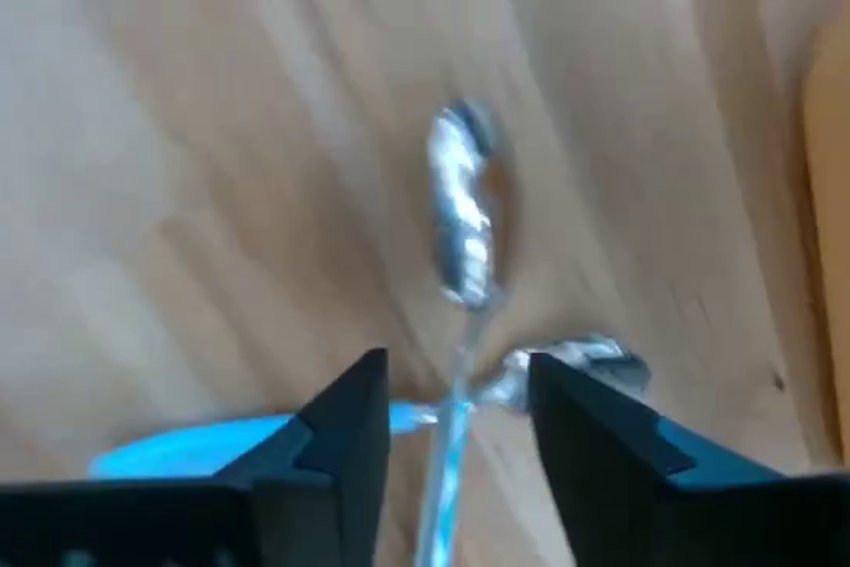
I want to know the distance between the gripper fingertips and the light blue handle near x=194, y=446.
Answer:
Approximately 88 millimetres
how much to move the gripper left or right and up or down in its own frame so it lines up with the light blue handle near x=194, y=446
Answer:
Left: 76 millimetres; down: 38 millimetres
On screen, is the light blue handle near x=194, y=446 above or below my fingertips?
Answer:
Below
